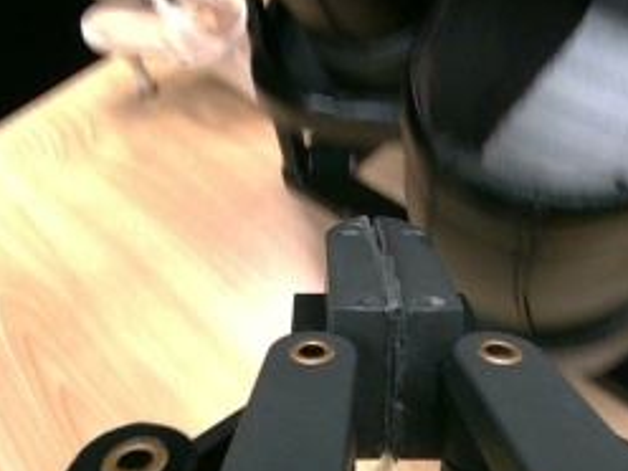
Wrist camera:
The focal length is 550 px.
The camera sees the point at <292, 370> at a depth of 6.8 centimetres.
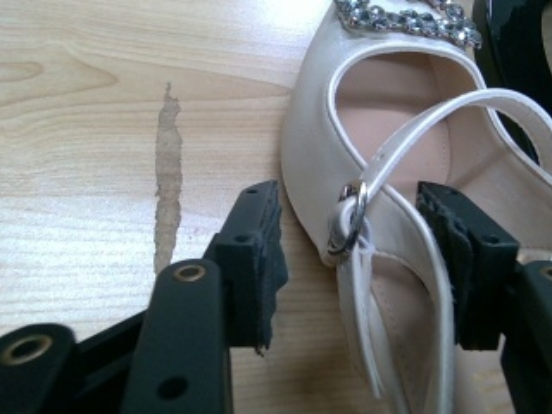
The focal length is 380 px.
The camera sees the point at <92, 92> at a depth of 14.6 centimetres.
